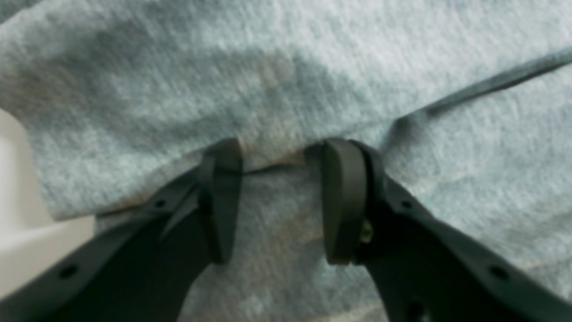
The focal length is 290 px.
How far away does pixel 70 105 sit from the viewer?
0.305 feet

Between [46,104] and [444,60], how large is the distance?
127mm

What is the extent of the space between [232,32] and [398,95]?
56 millimetres

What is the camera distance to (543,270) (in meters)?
0.104

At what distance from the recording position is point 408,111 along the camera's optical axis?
0.097 m

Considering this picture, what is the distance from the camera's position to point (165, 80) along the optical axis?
0.092 meters

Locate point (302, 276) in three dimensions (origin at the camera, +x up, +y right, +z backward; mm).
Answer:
(-42, 6, -104)

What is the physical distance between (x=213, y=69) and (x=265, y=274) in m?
0.072

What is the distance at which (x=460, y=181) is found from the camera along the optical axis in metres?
0.102

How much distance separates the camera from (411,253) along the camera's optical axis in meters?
0.071

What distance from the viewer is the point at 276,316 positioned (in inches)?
4.04

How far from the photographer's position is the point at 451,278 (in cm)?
5.9

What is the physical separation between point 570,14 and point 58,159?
0.574 ft

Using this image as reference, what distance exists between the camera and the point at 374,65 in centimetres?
9.4

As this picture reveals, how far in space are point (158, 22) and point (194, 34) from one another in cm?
1.0

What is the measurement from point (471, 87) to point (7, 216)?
0.184 m

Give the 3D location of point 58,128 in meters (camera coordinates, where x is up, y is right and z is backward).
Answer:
(0.011, -0.074, -0.095)

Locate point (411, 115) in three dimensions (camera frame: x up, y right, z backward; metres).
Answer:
(0.015, 0.043, -0.101)
